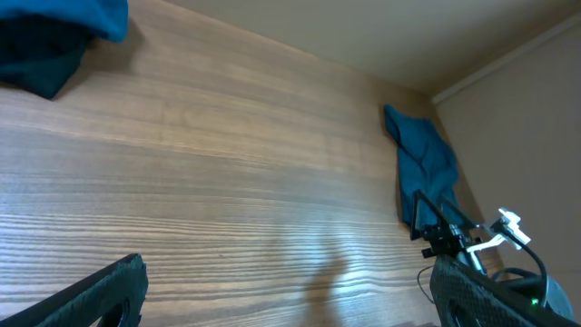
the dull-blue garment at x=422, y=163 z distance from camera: 84.2 cm
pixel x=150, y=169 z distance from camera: 47.1 cm
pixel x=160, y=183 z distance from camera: 46.9 cm
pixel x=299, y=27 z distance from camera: 76.0 cm
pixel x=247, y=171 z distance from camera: 56.1 cm
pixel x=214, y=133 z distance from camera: 56.3 cm
